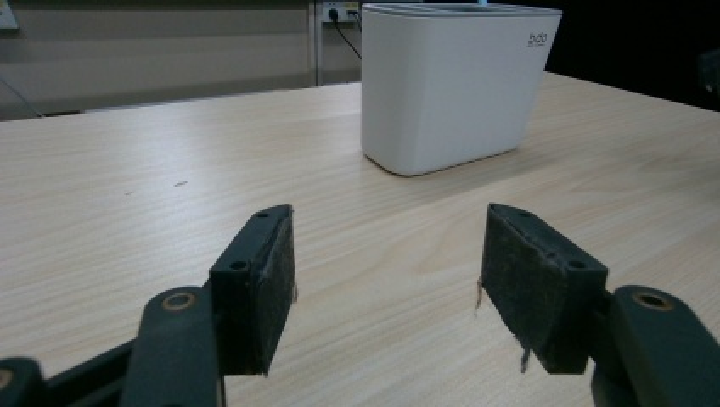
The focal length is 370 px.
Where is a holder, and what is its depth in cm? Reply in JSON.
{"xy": [459, 83], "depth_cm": 25.2}
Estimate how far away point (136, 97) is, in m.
1.295
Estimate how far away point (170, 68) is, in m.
1.309
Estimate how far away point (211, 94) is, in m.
1.428
